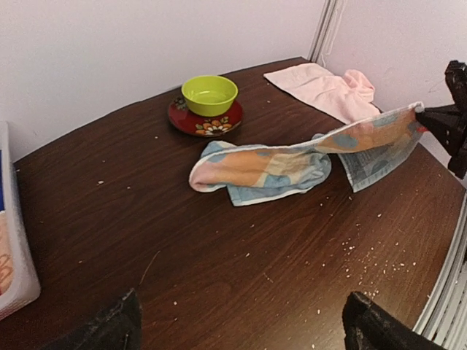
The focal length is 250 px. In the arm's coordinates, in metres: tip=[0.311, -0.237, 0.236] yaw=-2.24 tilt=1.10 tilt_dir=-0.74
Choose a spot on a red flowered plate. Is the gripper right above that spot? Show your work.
Red flowered plate: pixel (190, 123)
Going straight down, the gripper lands at: (219, 335)
Error right in the picture ≈ -0.077 m
Error up in the picture ≈ 0.370 m
Picture right, in the arm's axes = (cos(yaw), sin(yaw)) = (cos(-2.24), sin(-2.24)) = (-0.620, -0.784)
Picture up, in the arm's axes = (-sin(yaw), cos(yaw)) = (0.784, -0.620)
Move = error right × picture right + error up × picture up = -0.077 × (-0.620, -0.784) + 0.370 × (0.784, -0.620) = (0.338, -0.169) m
New position = tip + move = (0.311, -0.237) + (0.338, -0.169) = (0.649, -0.406) m
Length of the move = √(0.338² + (-0.169)²) = 0.378 m
Lined up (within 0.02 m)? 0.378 ≥ 0.02, so no
